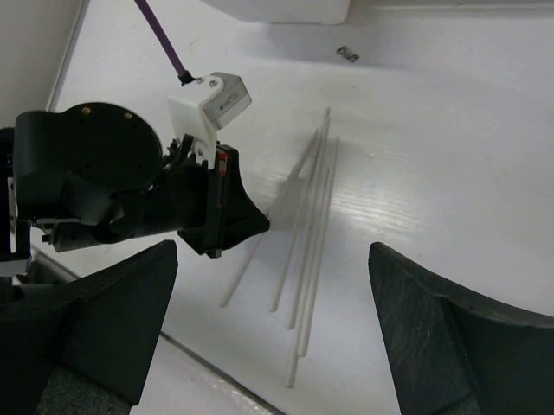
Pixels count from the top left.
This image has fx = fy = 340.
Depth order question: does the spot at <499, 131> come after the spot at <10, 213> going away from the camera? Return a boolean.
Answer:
True
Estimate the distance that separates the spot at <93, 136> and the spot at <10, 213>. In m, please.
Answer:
Around 0.089 metres.
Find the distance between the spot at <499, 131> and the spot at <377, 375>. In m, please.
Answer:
Around 0.246 metres.
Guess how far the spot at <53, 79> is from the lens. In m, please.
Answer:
Around 0.699 metres.
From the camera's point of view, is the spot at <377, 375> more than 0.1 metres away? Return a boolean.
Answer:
True
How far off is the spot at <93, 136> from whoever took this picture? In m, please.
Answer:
Around 0.180 metres.
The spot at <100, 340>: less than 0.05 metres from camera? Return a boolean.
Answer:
False
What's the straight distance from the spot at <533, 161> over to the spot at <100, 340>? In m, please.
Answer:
Around 0.330 metres.
